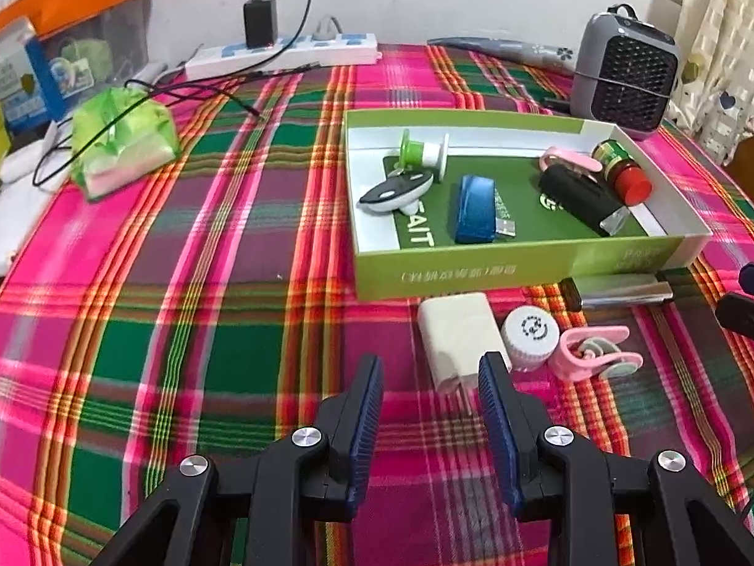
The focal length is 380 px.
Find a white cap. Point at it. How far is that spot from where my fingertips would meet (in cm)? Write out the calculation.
Where the fingertips would meet: at (426, 365), depth ≈ 13.1 cm
White cap: at (529, 334), depth ≈ 16.5 cm
Ahead = object depth − fingertip depth = 16.5 − 13.1 = 3.4 cm
Right of the fingertips ≈ 4.6 cm
Down from the fingertips ≈ -0.4 cm
Straight-line distance = √(ahead² + right² + down²) = √(3.4² + 4.6² + (-0.4)²) = 5.7 cm
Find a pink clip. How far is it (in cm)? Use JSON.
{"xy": [596, 350], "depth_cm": 17.0}
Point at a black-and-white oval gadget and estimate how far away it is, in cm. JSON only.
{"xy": [396, 192], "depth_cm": 21.3}
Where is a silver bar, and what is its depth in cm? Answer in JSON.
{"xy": [617, 289], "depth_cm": 20.2}
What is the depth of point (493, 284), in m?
0.197
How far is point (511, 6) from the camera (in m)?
0.578
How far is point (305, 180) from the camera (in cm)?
25.0
